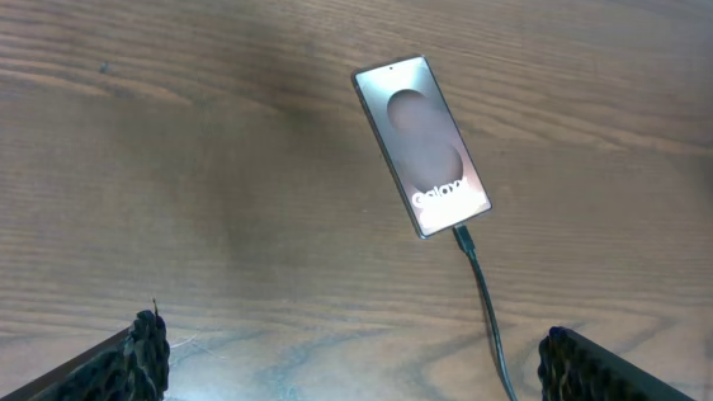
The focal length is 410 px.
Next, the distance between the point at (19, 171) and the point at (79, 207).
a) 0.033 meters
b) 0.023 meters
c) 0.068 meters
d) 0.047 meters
d
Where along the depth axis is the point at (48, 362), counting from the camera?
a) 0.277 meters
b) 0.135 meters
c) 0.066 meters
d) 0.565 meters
a
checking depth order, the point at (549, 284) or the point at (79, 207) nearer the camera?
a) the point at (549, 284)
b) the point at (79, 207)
b
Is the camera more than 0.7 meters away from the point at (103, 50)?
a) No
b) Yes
a
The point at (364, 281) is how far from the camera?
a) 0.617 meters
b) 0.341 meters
b
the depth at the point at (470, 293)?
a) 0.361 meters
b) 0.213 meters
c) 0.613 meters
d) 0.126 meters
a
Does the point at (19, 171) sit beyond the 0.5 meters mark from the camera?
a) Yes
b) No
b
